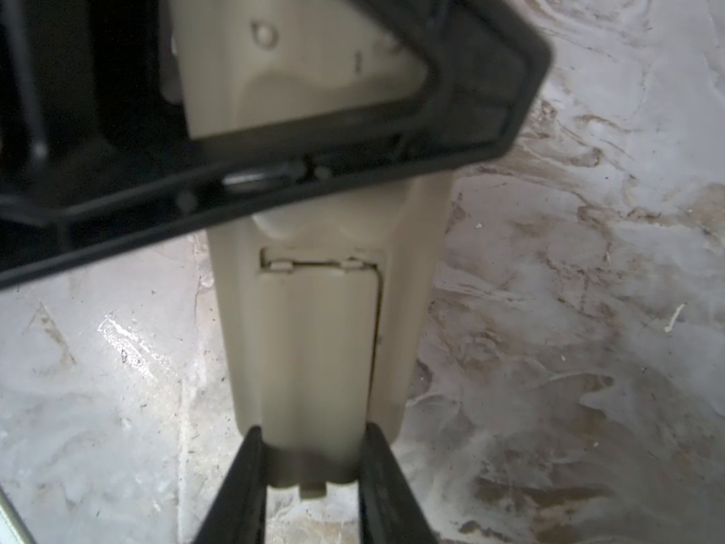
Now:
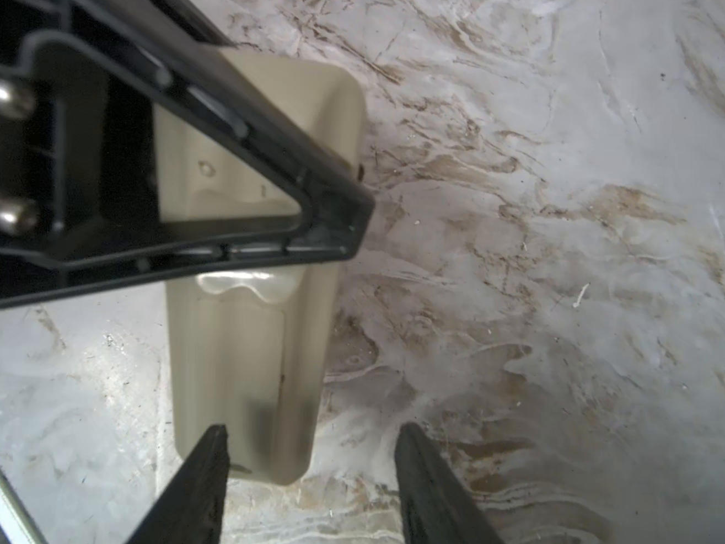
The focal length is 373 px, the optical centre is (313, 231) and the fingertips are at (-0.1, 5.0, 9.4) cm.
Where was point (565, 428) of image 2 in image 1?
[651, 475]
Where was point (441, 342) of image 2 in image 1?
[505, 369]
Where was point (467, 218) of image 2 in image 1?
[539, 222]
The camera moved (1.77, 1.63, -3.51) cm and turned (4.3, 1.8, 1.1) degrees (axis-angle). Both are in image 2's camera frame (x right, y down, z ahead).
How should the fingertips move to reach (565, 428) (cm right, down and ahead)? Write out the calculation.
Same point in image 1: (651, 475)
Lens distortion: small
Without the rotation = (651, 475) rotated by (-4.3, -1.8, -1.1) degrees = (652, 503)
Disparity in x = 652 - 565 = 87 px
Pixels from centre = 652 - 313 = 339 px
Depth = (focal length × move right - pixels from centre × move ahead) / disparity = (373 × 1.77 - 339 × (-3.51)) / 87 = (660.21 - (-1189.89)) / 87 = 1850.1 / 87 = 21.3 cm
Right of the camera ≈ 14.5 cm
Down from the camera ≈ 10.6 cm
From the fingertips = (right, down, depth) - fingertips = (14.5, 10.6, 21.3) - (-0.1, 5.0, 9.4) = (14.6, 5.6, 11.9) cm
Between the fingers? no
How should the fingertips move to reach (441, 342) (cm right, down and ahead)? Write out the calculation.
Same point in image 1: (505, 369)
Lens distortion: small
Without the rotation = (505, 369) rotated by (-4.3, -1.8, -1.1) degrees = (499, 396)
Disparity in x = 499 - 441 = 58 px
Pixels from centre = 499 - 313 = 186 px
Depth = (focal length × move right - pixels from centre × move ahead) / disparity = (373 × 1.77 - 186 × (-3.51)) / 58 = (660.21 - (-652.86)) / 58 = 1313.07 / 58 = 22.6 cm
Right of the camera ≈ 7.8 cm
Down from the camera ≈ 6.3 cm
From the fingertips = (right, down, depth) - fingertips = (7.8, 6.3, 22.6) - (-0.1, 5.0, 9.4) = (7.9, 1.3, 13.2) cm
Between the fingers? no
